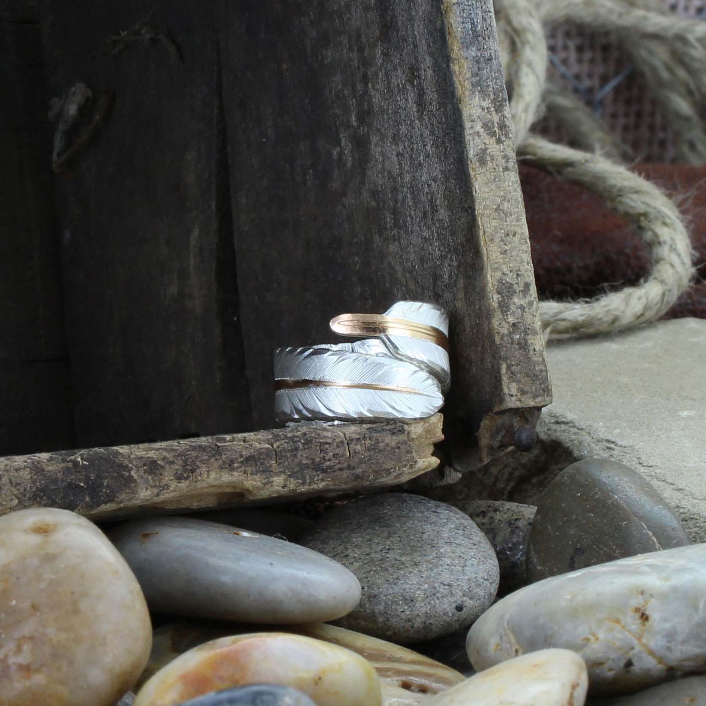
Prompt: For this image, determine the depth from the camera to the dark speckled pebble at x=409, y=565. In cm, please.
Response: About 17.4 centimeters.

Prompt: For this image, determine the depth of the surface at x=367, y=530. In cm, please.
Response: About 18.2 centimeters.

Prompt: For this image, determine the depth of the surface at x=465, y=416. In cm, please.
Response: About 19.0 centimeters.

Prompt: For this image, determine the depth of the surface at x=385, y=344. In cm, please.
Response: About 18.0 centimeters.

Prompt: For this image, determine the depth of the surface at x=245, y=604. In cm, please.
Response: About 15.7 centimeters.

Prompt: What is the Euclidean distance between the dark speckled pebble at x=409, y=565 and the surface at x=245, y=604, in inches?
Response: About 1.0 inches.

